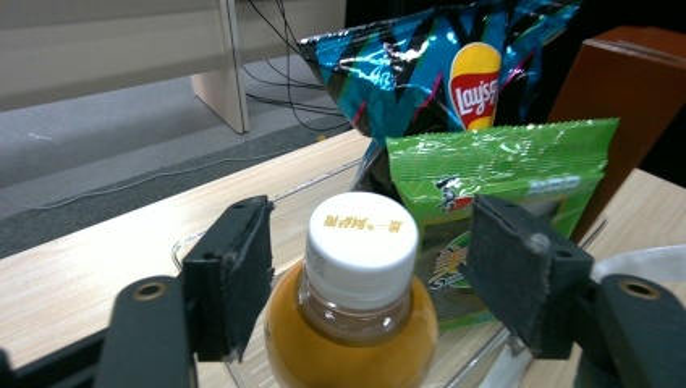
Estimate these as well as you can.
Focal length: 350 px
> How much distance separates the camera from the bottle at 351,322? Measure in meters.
I'd estimate 0.098 m.
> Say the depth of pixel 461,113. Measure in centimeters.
It's roughly 18.2 cm from the lens.
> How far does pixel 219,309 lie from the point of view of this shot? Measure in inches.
Roughly 2.8 in.
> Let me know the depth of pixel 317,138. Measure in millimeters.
Roughly 1698 mm.
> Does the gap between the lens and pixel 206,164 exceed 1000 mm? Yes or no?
yes
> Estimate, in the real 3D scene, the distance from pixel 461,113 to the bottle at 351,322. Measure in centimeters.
Looks like 12.9 cm.
